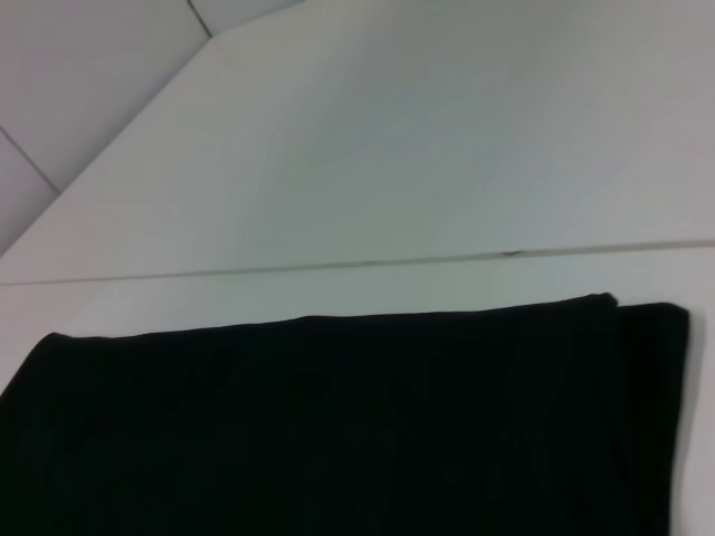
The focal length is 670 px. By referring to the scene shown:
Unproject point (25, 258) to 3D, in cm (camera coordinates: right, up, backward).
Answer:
(-41.4, 1.4, -83.4)

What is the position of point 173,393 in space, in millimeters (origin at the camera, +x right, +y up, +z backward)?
(-135, -87, -482)

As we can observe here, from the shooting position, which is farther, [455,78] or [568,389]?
[455,78]

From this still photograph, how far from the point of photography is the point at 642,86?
498 mm

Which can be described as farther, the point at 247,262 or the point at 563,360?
the point at 247,262

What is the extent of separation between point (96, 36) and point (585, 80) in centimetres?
76.7

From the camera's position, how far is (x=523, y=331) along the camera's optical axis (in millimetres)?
368

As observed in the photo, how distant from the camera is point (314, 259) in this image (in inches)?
20.99

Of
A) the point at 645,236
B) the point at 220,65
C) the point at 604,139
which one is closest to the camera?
the point at 645,236

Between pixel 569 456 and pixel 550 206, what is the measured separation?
0.629 ft

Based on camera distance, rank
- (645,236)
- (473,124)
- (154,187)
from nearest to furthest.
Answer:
(645,236) → (473,124) → (154,187)

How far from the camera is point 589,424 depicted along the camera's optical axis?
1.027 feet

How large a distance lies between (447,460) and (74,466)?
28.2 cm

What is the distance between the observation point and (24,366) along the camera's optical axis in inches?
23.77

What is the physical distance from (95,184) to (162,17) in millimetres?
354

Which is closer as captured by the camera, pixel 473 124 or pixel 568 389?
pixel 568 389

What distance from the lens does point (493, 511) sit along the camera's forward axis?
1.008 feet

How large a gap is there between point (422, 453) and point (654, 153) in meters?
0.248

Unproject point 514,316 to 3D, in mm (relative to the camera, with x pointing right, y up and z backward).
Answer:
(84, -26, -380)

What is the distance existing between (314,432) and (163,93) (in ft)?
2.713

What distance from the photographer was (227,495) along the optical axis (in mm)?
391

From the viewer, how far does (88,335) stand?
61.4cm

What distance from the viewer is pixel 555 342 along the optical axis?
13.85 inches
